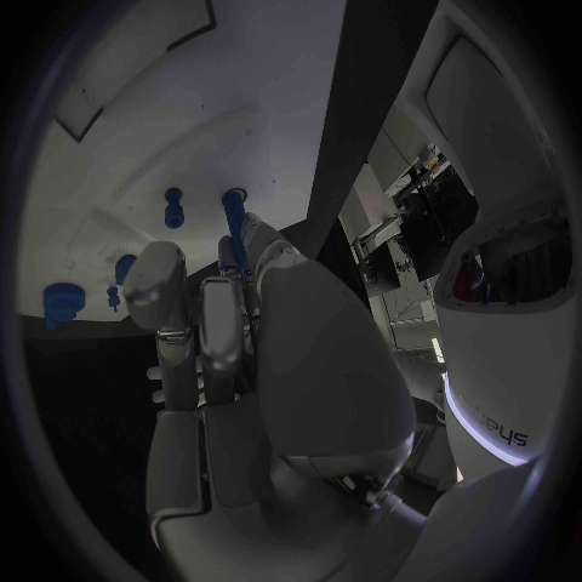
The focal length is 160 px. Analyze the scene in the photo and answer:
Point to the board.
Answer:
(182, 109)

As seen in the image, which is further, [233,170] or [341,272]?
[341,272]

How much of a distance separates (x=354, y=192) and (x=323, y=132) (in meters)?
1.259

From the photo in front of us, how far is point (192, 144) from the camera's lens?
0.073m

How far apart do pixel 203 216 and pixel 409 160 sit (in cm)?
86.4

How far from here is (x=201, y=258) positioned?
0.200 meters

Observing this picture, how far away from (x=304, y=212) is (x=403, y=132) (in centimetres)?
74.2

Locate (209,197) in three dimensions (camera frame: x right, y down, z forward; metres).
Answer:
(-0.063, -0.061, 0.116)

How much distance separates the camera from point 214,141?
79 millimetres

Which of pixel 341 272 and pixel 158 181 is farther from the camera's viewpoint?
pixel 341 272

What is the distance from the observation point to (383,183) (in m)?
0.758

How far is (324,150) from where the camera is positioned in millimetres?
132

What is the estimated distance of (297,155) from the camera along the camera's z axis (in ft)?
0.412

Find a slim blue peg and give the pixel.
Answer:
(233, 226)

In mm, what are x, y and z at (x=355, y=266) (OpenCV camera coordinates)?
(560, -158, 1246)

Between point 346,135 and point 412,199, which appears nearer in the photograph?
point 346,135

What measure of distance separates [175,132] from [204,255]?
0.143 meters

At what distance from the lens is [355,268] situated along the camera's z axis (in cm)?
124.5

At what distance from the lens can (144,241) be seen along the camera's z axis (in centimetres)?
11.4
